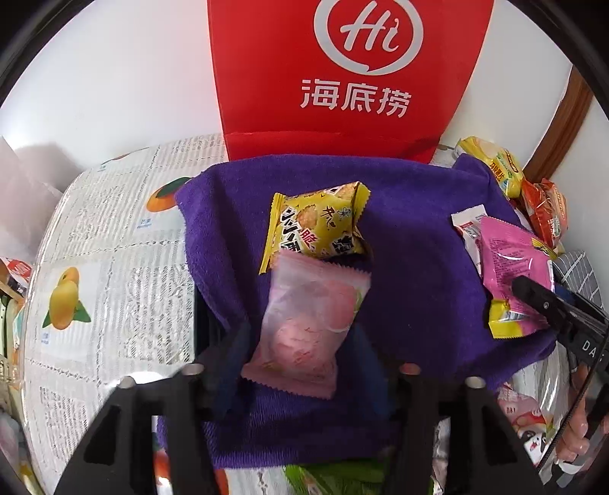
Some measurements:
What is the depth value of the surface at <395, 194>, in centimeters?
20.7

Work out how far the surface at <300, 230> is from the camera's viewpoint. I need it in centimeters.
14.4

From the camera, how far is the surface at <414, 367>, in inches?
2.9

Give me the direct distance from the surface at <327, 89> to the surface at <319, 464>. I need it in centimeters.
24.2

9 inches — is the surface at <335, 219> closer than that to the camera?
yep

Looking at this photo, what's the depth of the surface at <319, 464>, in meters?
0.084

